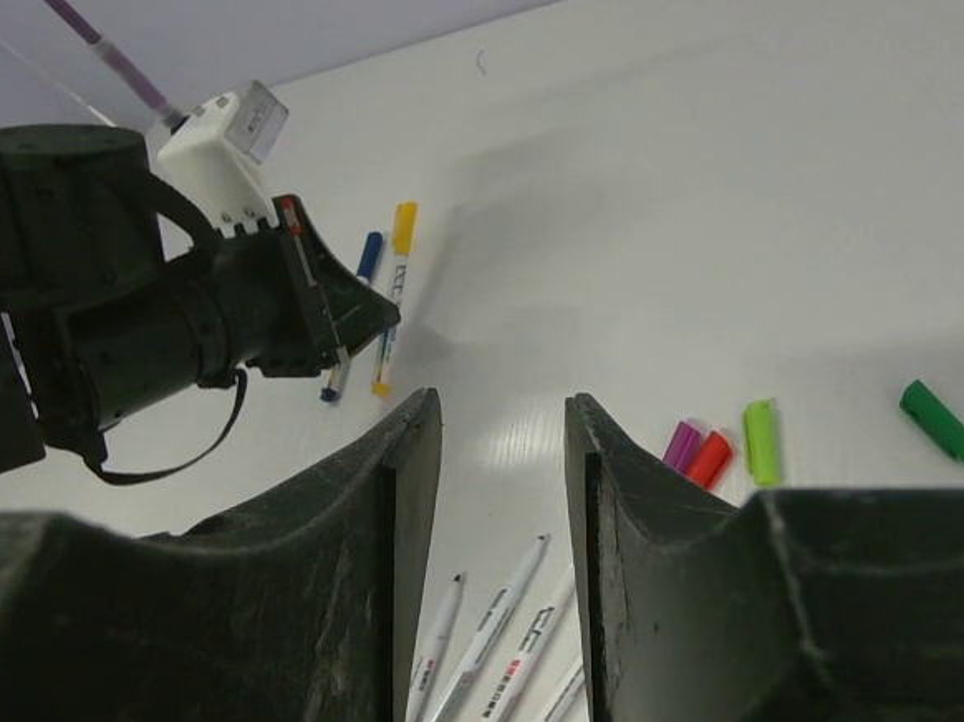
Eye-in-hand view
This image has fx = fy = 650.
Select the object closer to the gripper's fingertips: the blue-capped pen at column 333, row 389 or the yellow-capped pen at column 406, row 211.
Answer: blue-capped pen
To reach the blue-capped pen at column 333, row 389, does the green-ended pen at column 925, row 409 need to go left or right, judging by the image?
Answer: left
vertically in the picture, does the green-ended pen at column 925, row 409 go down or up to reach the yellow-capped pen at column 406, row 211?
Answer: up
To get to the green-ended pen at column 925, row 409, which way along the depth axis does the yellow-capped pen at column 406, row 211 move, closer to the camera or farther from it?
Answer: closer
